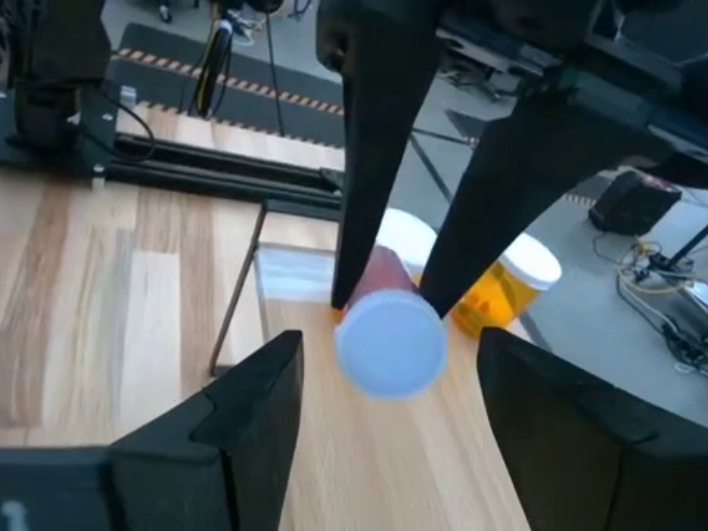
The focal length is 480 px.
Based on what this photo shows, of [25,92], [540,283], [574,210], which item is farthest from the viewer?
[574,210]

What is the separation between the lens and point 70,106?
1.531 ft

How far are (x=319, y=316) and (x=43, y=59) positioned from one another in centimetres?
34.0

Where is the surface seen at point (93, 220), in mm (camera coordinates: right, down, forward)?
(-257, -44, 466)

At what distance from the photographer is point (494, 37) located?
4.83 inches

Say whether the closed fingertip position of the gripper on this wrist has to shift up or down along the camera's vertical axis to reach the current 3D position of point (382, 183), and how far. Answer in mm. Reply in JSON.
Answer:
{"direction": "up", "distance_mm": 41}

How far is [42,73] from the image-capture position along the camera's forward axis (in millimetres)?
411

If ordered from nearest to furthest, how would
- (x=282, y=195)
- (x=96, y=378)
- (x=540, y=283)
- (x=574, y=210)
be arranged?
(x=540, y=283)
(x=96, y=378)
(x=282, y=195)
(x=574, y=210)

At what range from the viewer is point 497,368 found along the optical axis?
0.09 metres

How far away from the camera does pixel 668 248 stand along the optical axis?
3186 millimetres

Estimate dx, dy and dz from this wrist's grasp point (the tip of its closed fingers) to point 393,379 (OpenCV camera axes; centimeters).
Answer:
(0.1, 1.0, 1.0)

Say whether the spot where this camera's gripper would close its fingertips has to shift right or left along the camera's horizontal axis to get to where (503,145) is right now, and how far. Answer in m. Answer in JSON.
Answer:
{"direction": "right", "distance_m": 0.033}

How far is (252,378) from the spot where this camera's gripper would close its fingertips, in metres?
0.04

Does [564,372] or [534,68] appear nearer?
[564,372]

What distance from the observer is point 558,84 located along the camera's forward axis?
0.12 metres

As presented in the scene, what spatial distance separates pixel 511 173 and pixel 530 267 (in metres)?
0.17

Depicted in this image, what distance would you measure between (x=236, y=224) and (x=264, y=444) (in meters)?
0.49

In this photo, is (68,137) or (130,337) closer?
(130,337)

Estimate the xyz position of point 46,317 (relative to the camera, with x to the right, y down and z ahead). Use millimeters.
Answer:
(-246, 42, 375)

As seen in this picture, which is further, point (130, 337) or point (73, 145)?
point (73, 145)

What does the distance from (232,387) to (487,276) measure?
257 mm

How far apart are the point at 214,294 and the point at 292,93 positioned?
2635 millimetres

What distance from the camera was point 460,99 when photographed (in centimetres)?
414.2

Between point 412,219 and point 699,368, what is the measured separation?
9.423ft

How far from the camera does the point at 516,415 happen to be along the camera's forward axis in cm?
8.6

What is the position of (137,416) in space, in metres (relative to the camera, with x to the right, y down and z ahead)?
(-0.159, 0.112, 0.348)

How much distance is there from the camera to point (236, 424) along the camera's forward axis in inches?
2.49
